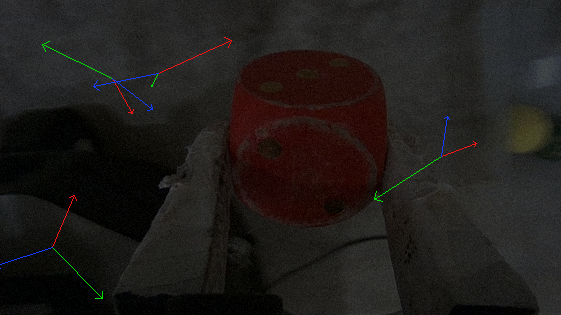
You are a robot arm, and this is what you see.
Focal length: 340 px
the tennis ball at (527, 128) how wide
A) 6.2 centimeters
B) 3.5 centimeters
A) 6.2 centimeters
